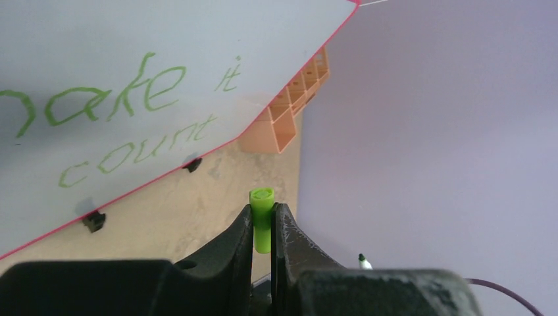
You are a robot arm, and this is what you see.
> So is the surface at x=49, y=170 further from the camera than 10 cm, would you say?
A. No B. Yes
B
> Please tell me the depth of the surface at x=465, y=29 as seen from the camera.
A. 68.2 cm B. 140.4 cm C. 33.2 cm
A
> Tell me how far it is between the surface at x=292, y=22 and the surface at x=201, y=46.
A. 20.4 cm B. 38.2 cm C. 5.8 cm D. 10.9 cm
D
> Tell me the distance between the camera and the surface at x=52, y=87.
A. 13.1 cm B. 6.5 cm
A
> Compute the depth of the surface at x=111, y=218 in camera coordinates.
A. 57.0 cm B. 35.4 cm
B
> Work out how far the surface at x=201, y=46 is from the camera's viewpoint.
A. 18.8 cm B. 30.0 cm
A
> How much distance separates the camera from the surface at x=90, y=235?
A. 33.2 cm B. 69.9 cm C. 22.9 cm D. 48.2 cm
A
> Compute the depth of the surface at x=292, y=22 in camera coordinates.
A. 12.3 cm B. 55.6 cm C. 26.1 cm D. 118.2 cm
C
